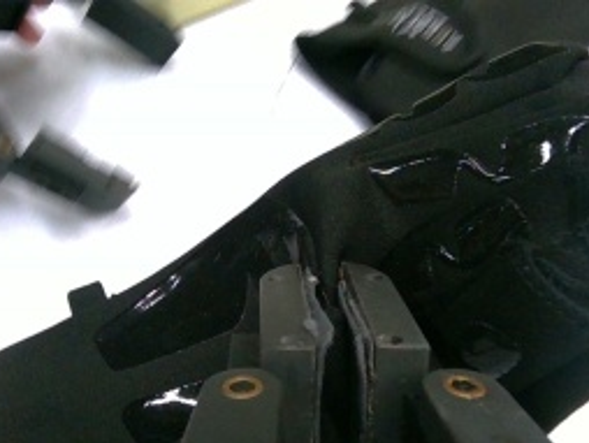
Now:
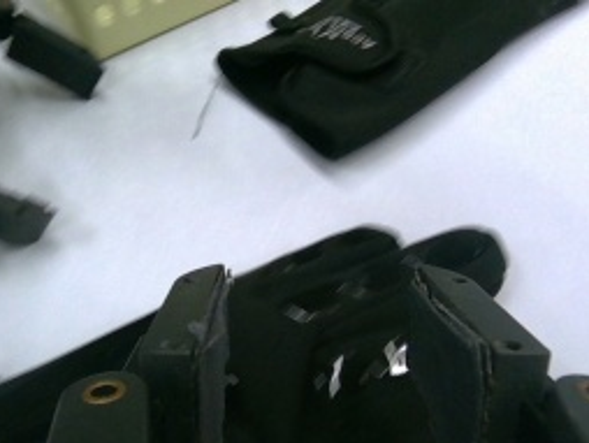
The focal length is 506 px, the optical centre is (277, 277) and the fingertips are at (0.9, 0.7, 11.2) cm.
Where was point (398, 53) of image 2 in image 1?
[481, 54]
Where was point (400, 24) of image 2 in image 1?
[487, 22]
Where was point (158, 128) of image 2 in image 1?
[233, 102]
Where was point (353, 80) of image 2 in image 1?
[434, 79]
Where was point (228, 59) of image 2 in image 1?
[307, 44]
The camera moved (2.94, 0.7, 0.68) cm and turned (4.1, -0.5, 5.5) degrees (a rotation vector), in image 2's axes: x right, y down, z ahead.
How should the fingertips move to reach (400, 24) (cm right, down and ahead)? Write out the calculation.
In image 1: (487, 22)
Lens distortion: small
Corrected for the turn = (487, 22) rotated by (-4.1, 0.5, -5.5) degrees = (462, 47)
Parallax in x = 462 - 400 = 62 px
Pixels from centre = 462 - 277 = 185 px
Depth = (focal length * move right - pixels from centre * move ahead) / parallax = (506 * 2.94 - 185 * 0.68) / 62 = (1487.64 - 125.8) / 62 = 1361.84 / 62 = 22.0 cm
Right of the camera: about 5.3 cm
Down from the camera: about -11.2 cm
Offset = (right, down, depth) - fingertips = (5.3, -11.2, 22.0) - (0.9, 0.7, 11.2) = (4.4, -11.9, 10.8) cm
Between the fingers? no
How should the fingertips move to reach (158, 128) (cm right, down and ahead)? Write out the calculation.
In image 1: (233, 102)
Lens distortion: small
Corrected for the turn = (233, 102) rotated by (-4.1, 0.5, -5.5) degrees = (224, 146)
Parallax in x = 224 - 158 = 66 px
Pixels from centre = 224 - 277 = -53 px
Depth = (focal length * move right - pixels from centre * move ahead) / parallax = (506 * 2.94 - (-53) * 0.68) / 66 = (1487.64 - (-36.04)) / 66 = 1523.68 / 66 = 23.1 cm
Right of the camera = (x - centre x) * depth / focal length = (158 - 277) * 23.1 / 506 = -5.4 cm
Down from the camera = (y - centre y) * depth / focal length = (128 - 277) * 23.1 / 506 = -6.8 cm
Offset = (right, down, depth) - fingertips = (-5.4, -6.8, 23.1) - (0.9, 0.7, 11.2) = (-6.3, -7.5, 11.9) cm
Between the fingers? no
